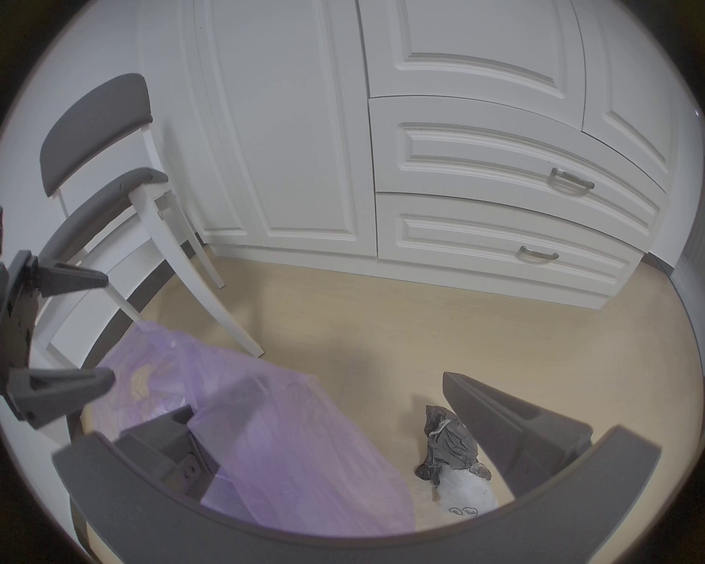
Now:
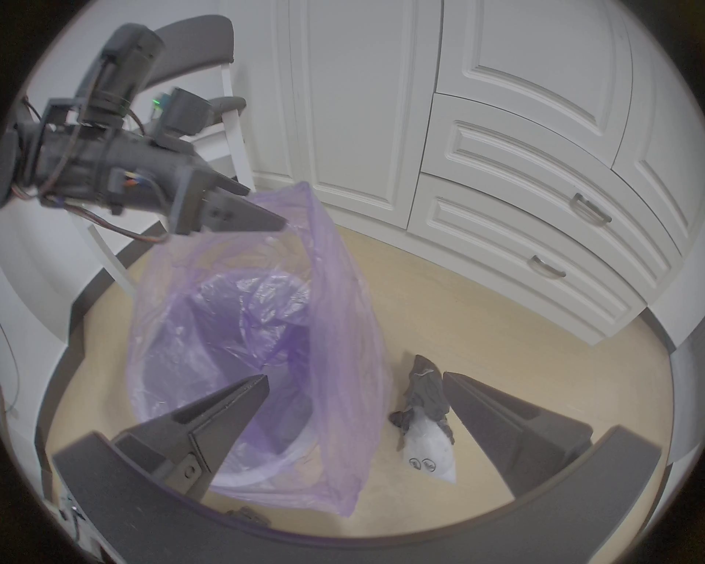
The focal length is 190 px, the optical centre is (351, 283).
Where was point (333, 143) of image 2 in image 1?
[274, 184]
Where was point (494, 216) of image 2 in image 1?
[469, 218]
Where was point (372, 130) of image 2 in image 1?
[311, 159]
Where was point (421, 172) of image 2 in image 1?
[376, 192]
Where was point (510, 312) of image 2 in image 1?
[510, 309]
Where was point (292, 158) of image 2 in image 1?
[237, 209]
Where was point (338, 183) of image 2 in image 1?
[291, 225]
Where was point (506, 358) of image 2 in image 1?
[520, 362]
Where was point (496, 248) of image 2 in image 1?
[478, 250]
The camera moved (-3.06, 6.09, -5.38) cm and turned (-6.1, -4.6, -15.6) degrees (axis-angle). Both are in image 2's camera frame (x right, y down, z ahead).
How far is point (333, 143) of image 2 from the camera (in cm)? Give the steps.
In image 1: (274, 184)
Lens distortion: too large to triangulate
Depth ~ 46.6 cm
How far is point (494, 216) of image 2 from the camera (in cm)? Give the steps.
In image 1: (469, 218)
Lens distortion: too large to triangulate
Depth ~ 36.9 cm
